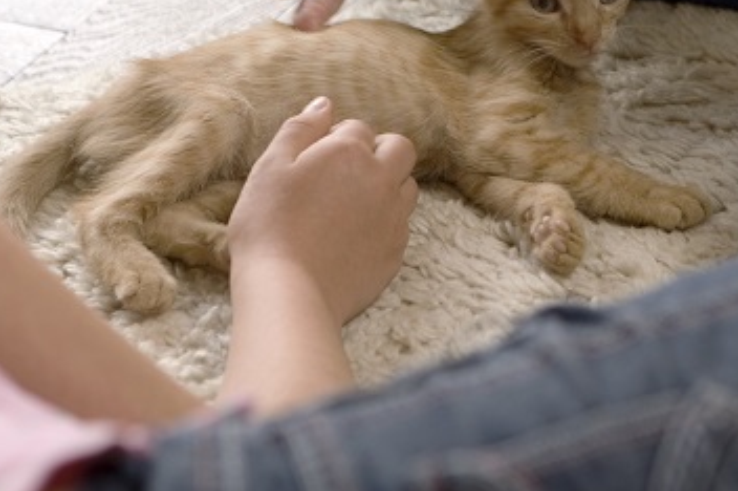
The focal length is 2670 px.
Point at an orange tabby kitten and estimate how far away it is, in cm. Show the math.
Position in the image: (384, 78)
Opposite edges: (1, 210), (611, 34)
Span in pixels = sqrt((611 - 1)**2 + (210 - 34)**2) = 635 px
Physical span ~ 25.0 cm
Depth = focal length * physical span / span in pixels = 2670 * 25.0 / 635 = 105.1 cm
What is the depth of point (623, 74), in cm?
114.5
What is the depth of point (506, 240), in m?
1.035
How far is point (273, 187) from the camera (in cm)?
97.1
